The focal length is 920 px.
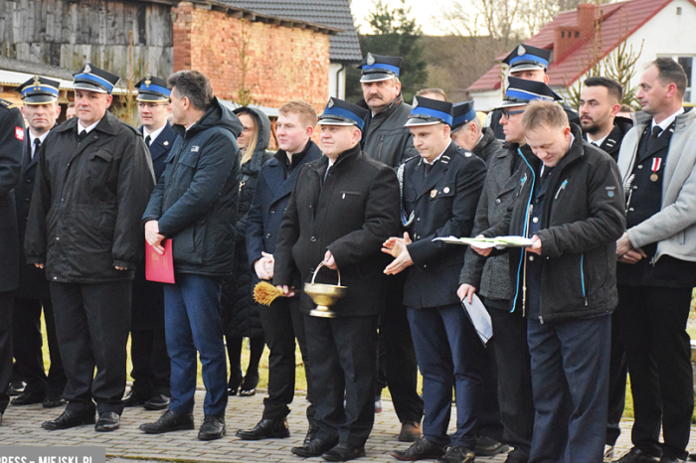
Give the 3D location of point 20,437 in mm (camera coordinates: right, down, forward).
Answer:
(-2222, 1400, 6241)

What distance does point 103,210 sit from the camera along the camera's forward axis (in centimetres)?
651

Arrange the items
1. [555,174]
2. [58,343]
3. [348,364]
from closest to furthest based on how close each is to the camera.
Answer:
1. [555,174]
2. [348,364]
3. [58,343]

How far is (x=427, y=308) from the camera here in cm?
567

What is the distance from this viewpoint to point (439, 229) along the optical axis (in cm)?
563

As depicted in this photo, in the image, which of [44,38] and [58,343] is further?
[44,38]

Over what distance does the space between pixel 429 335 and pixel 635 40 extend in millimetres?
33017

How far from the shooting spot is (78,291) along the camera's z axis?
6.60 m

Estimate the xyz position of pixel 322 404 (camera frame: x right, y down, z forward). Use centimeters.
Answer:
(-16, 111, 588)

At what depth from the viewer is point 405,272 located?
601 centimetres

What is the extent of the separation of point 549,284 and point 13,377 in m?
5.38

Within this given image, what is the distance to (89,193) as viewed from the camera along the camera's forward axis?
6.47 m

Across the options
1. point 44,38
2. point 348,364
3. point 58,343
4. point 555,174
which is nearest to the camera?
point 555,174

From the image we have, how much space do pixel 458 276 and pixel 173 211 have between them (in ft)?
6.46

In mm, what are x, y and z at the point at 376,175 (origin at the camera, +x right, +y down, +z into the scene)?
(177, -350, 5740)

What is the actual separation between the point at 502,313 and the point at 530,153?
0.92m

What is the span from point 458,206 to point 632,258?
1066 millimetres

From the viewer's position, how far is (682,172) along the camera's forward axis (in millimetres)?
5204

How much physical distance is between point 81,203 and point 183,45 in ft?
57.5

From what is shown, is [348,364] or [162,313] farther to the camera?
[162,313]

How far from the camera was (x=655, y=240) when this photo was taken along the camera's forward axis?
5.17 meters

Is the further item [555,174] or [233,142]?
[233,142]

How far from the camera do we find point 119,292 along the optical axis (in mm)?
6577
